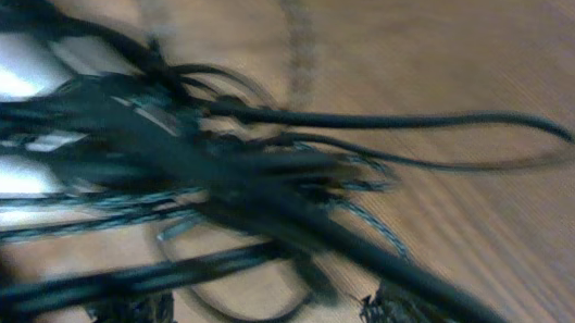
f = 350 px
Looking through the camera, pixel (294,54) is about 29 cm away.
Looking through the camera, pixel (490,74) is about 26 cm away.
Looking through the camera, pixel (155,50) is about 31 cm away.
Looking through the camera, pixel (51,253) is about 32 cm away.
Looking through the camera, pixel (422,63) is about 27 cm away.
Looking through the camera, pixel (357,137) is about 27 cm away.
